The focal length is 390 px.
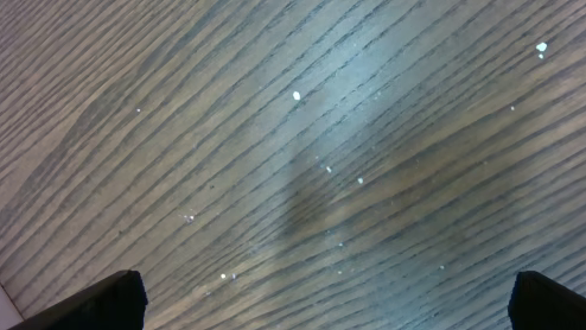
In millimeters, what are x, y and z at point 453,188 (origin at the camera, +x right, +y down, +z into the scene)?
(78, 11, 182)

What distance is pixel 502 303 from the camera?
18.4 centimetres

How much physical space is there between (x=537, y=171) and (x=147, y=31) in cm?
21.0

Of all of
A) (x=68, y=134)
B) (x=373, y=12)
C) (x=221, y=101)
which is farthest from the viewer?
(x=68, y=134)

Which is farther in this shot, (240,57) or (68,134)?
(68,134)

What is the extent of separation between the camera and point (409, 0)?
0.176 meters

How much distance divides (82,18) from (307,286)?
7.58 inches

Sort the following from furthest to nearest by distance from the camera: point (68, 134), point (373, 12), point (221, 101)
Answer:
point (68, 134)
point (221, 101)
point (373, 12)

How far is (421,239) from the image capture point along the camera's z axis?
0.189 m

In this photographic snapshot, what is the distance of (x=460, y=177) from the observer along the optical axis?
0.592 ft

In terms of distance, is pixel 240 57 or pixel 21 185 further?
pixel 21 185

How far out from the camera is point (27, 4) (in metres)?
0.226

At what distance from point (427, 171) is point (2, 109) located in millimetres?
246

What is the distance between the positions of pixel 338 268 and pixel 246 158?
7.5 centimetres

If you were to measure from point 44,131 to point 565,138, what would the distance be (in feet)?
0.913

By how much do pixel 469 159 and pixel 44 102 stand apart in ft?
0.776

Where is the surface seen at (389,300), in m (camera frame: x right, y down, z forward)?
(0.050, 0.070, 0.197)

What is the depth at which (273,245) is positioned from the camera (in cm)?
20.8

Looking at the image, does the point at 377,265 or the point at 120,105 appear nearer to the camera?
the point at 377,265

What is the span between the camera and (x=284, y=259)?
0.208 metres

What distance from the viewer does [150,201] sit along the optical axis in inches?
8.76

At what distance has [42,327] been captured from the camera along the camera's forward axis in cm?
7.0

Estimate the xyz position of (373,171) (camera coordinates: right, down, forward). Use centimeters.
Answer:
(4.0, 0.3, 19.0)
